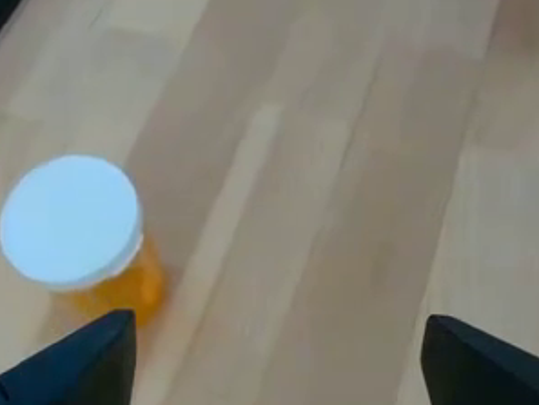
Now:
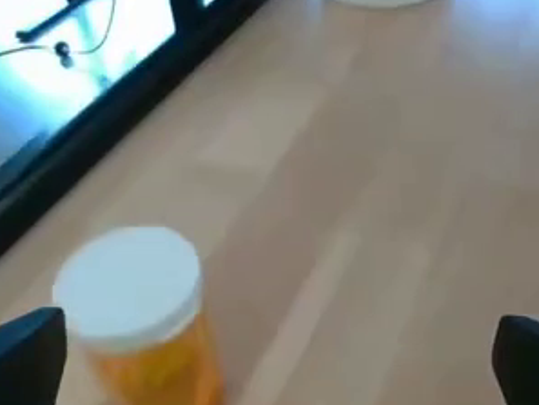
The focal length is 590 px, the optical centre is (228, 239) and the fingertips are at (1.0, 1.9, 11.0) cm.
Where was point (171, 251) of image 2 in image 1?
[106, 182]
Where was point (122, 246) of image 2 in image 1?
[55, 177]
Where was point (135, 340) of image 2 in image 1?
[90, 279]
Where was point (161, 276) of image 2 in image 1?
[102, 213]
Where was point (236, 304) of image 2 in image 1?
[166, 191]
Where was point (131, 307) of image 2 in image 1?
[81, 251]
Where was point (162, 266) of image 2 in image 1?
[101, 201]
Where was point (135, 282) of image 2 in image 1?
[78, 222]
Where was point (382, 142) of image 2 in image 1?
out of view
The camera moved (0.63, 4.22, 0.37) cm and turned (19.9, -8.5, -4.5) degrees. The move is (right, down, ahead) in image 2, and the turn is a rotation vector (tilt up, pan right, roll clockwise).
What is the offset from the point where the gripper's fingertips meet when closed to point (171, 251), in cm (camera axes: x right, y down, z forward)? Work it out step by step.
Match in image 1: (106, 182)
Lens distortion: small
Corrected for the turn = (106, 182) rotated by (-19.9, 8.5, 4.5) degrees = (191, 383)
Shift in y = 383 - 251 = 132 px
Pixels from centre = 383 - 239 = 144 px
Depth = (focal length · move down - pixels from centre · move ahead) / shift = (590 · 4.22 - 144 · 0.37) / 132 = (2489.8 - 53.28) / 132 = 2436.52 / 132 = 18.5 cm
Right of the camera = (x - centre x) · depth / focal length = (171 - 228) · 18.5 / 590 = -1.8 cm
Down from the camera = (y - centre y) · depth / focal length = (251 - 239) · 18.5 / 590 = 0.4 cm
From the fingertips = (right, down, depth) - fingertips = (-1.8, 0.4, 18.5) - (1.0, 1.9, 11.0) = (-2.8, -1.5, 7.5) cm
Is that point where the fingertips would close? no
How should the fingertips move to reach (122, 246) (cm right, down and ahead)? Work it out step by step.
Match in image 1: (55, 177)
Lens distortion: small
Corrected for the turn = (55, 177) rotated by (-19.9, 8.5, 4.5) degrees = (142, 374)
Shift in y = 374 - 246 = 128 px
Pixels from centre = 374 - 239 = 135 px
Depth = (focal length · move down - pixels from centre · move ahead) / shift = (590 · 4.22 - 135 · 0.37) / 128 = (2489.8 - 49.95) / 128 = 2439.85 / 128 = 19.1 cm
Right of the camera = (x - centre x) · depth / focal length = (122 - 228) · 19.1 / 590 = -3.4 cm
Down from the camera = (y - centre y) · depth / focal length = (246 - 239) · 19.1 / 590 = 0.2 cm
From the fingertips = (right, down, depth) - fingertips = (-3.4, 0.2, 19.1) - (1.0, 1.9, 11.0) = (-4.4, -1.7, 8.1) cm
Is that point where the fingertips would close? no
